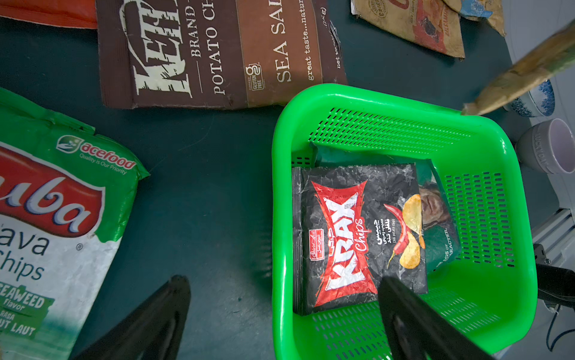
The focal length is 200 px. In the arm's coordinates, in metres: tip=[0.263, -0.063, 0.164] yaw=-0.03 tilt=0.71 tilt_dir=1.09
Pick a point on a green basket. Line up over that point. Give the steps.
Green basket: at (482, 294)
Spot straight below the gripper: (238, 241)
Error right in the image ≈ 0.340 m
Error up in the image ≈ -0.080 m
Image right, in the arm's axes = (cos(yaw), sin(yaw)) = (cos(-0.03), sin(-0.03)) = (1.000, -0.030)
Image up, in the arm's axes = (-sin(yaw), cos(yaw)) = (0.030, 1.000)
Move = error right · image right + error up · image up = 0.340 · (1.000, -0.030) + (-0.080) · (0.030, 1.000) = (0.338, -0.090) m
Goal = tip + move = (0.263, -0.063) + (0.338, -0.090) = (0.601, -0.153) m
Distance to move = √(0.338² + (-0.090)²) = 0.350 m
Already lined up (within 0.02 m)? 0.350 ≥ 0.02, so no
